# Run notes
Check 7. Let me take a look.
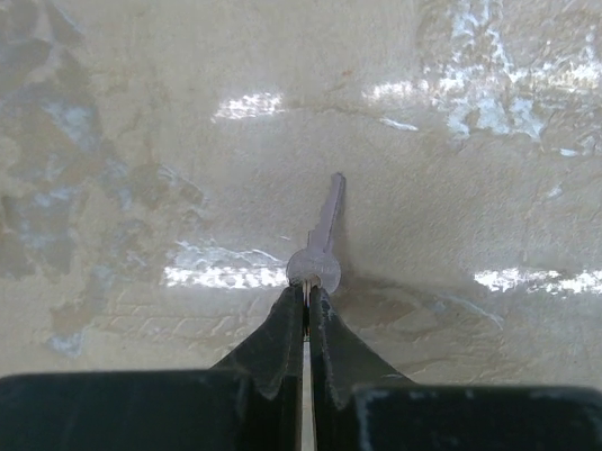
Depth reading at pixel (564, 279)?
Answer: 14.4 cm
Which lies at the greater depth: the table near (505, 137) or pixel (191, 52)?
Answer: Pixel (191, 52)
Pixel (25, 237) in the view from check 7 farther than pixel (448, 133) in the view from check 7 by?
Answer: 5.3 cm
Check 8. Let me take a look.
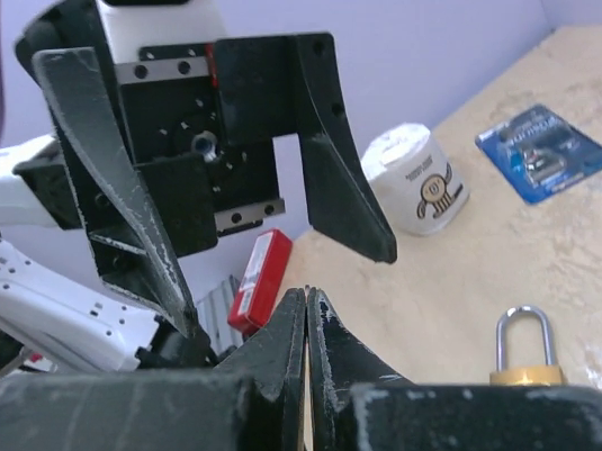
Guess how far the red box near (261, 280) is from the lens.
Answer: 68.4 cm
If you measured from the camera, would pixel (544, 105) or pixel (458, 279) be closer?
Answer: Pixel (458, 279)
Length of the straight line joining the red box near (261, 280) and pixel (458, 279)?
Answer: 30.6 cm
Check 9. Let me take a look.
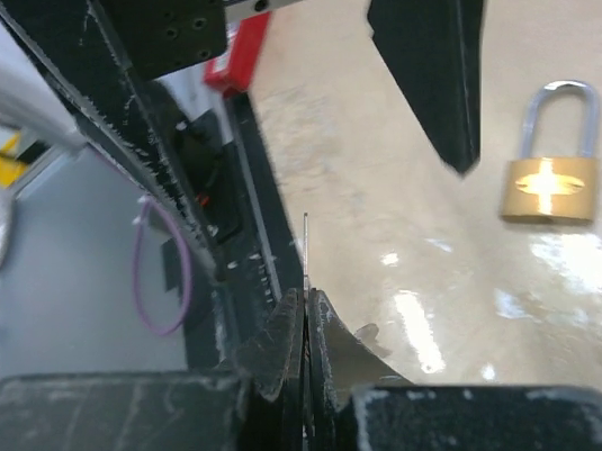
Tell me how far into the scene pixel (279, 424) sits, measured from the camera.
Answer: 4.5 cm
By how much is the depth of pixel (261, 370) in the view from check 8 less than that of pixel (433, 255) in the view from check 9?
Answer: 26.4 cm
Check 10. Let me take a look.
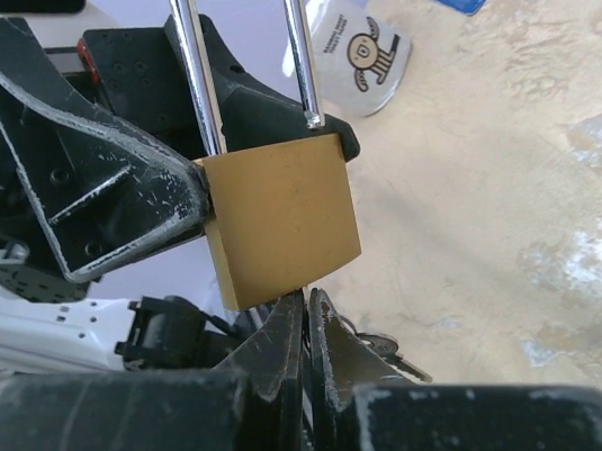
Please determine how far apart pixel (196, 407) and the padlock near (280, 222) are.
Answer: 10.1 cm
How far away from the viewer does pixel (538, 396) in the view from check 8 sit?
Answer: 3.2 cm
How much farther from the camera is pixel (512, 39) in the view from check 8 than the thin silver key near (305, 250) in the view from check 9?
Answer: 37.9 cm
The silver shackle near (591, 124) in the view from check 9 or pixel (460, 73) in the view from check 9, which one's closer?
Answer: Pixel (460, 73) in the view from check 9
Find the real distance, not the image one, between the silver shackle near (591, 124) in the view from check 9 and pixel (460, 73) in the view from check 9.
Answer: 24.2 cm
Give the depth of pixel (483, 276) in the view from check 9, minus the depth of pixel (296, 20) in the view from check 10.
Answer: 17.5 cm
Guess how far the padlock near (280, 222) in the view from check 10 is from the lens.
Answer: 13.2 cm
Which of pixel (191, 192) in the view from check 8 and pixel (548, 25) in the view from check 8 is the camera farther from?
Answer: Pixel (548, 25) in the view from check 8
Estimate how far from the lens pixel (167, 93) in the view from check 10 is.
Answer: 21.1 cm
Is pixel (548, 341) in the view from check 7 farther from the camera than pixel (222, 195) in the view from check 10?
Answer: Yes
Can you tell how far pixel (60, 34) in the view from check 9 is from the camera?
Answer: 9.7 cm
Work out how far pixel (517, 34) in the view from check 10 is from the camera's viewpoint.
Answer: 35.6 cm
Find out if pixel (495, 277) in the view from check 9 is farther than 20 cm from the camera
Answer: Yes
